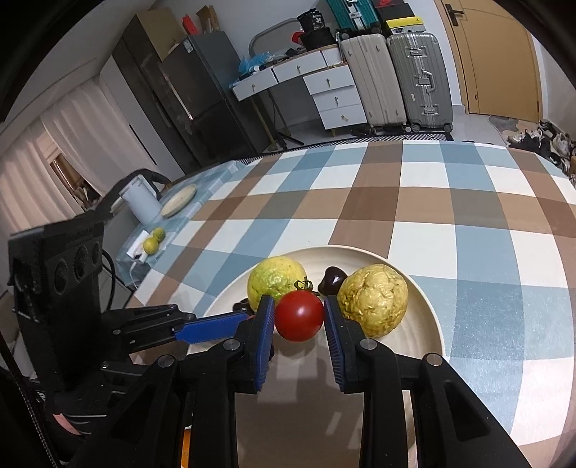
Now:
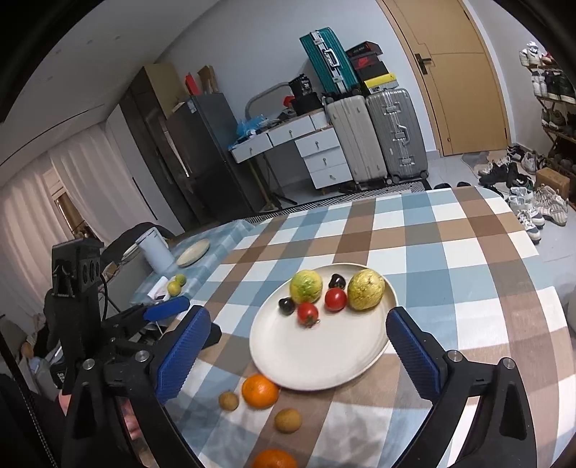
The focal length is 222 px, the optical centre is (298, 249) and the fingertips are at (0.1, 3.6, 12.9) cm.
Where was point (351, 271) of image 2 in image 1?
[358, 264]
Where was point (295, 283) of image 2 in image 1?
[254, 285]
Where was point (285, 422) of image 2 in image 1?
out of view
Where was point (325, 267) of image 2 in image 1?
[318, 249]
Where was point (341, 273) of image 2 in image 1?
[343, 266]
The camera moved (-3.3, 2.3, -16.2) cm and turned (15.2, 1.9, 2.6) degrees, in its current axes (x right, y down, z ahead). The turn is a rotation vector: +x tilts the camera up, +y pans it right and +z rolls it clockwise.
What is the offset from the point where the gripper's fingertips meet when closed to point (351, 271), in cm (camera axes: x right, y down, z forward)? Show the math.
Match in image 1: (358, 264)
Lens distortion: small
Corrected for the turn = (358, 264) rotated by (-15.2, -1.9, -2.6) degrees = (355, 323)
Disparity in y = 323 - 271 = 52 px
Pixels from centre = 323 - 249 = 74 px
Depth = (focal length × move down - pixels from centre × move ahead) / disparity = (222 × 2.3 - 74 × (-16.2)) / 52 = (510.6 - (-1198.8)) / 52 = 1709.4 / 52 = 32.9 cm
Right of the camera ≈ 8.0 cm
Down from the camera ≈ 3.5 cm
From the fingertips = (right, down, depth) - fingertips = (8.0, 3.5, 32.9) - (0.1, 3.6, 12.9) = (7.9, -0.1, 20.0) cm
Between the fingers? no
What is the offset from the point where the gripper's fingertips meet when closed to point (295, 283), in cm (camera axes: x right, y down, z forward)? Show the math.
Match in image 1: (254, 285)
Lens distortion: small
Corrected for the turn = (254, 285) rotated by (-15.2, -1.9, -2.6) degrees = (245, 353)
Disparity in y = 353 - 283 = 70 px
Pixels from centre = 353 - 249 = 104 px
Depth = (focal length × move down - pixels from centre × move ahead) / disparity = (222 × 2.3 - 104 × (-16.2)) / 70 = (510.6 - (-1684.8)) / 70 = 2195.4 / 70 = 31.4 cm
Right of the camera = (x - centre x) × depth / focal length = (295 - 298) × 31.4 / 222 = -0.4 cm
Down from the camera = (y - centre y) × depth / focal length = (283 - 249) × 31.4 / 222 = 4.8 cm
From the fingertips = (right, down, depth) - fingertips = (-0.4, 4.8, 31.4) - (0.1, 3.6, 12.9) = (-0.5, 1.2, 18.5) cm
Between the fingers? no
